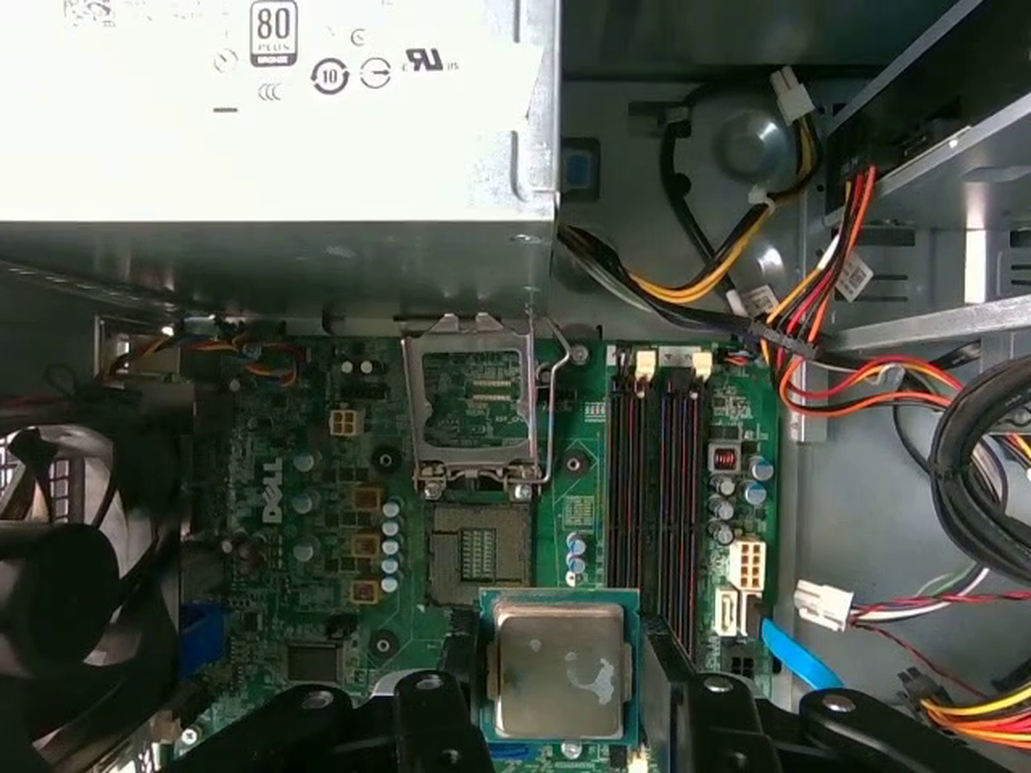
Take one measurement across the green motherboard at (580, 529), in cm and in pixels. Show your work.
Actual size ≈ 22.1 cm
Endpoints: (220, 537), (776, 525)
Size in pixels = √((776 - 220)² + (537 - 525)²) = 556 px
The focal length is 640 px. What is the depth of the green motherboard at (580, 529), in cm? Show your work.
Depth = focal length × actual size / size in pixels = 640 × 22.1 / 556 = 25.4 cm
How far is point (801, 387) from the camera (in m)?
0.239
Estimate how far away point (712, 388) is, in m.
0.249
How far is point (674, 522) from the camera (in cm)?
24.5
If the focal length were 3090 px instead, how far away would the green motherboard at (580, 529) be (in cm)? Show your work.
Depth = focal length × actual size / size in pixels = 3090 × 22.1 / 556 = 122.8 cm
